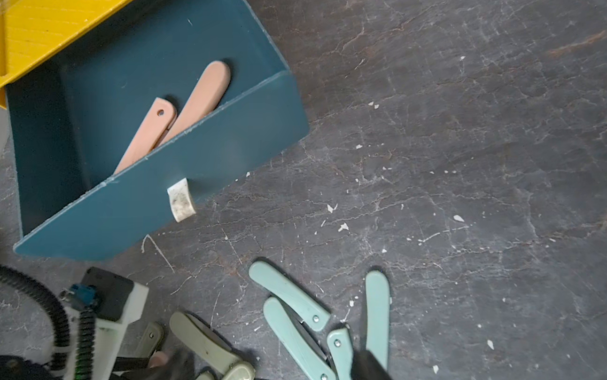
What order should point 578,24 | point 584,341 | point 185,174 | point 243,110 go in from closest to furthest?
point 243,110
point 185,174
point 584,341
point 578,24

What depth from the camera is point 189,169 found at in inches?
7.31

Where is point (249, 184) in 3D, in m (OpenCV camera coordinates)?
(-0.069, -0.007, 0.387)

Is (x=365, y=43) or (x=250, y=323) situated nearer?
(x=250, y=323)

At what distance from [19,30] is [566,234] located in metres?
0.481

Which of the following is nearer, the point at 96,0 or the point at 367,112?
the point at 96,0

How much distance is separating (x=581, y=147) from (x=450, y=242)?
0.151m

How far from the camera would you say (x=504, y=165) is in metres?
0.338

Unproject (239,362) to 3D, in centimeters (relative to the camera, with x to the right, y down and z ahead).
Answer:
(-6.7, 16.4, 32.2)

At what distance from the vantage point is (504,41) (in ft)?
1.242

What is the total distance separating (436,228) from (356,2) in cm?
30.1

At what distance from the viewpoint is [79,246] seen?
19.4cm

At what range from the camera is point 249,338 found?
1.097 ft

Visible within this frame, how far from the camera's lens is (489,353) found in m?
0.293

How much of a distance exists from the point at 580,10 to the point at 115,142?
49.7 centimetres

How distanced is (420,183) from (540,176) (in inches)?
4.22

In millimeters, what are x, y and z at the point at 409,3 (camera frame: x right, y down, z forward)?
(135, -226, 419)

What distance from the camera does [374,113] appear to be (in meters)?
0.382

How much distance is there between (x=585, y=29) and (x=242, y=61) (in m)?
0.375

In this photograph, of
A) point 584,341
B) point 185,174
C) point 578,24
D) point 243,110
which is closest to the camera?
point 243,110

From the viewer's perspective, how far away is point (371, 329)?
309 millimetres

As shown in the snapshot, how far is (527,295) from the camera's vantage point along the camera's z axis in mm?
301

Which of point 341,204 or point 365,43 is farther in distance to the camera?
point 365,43
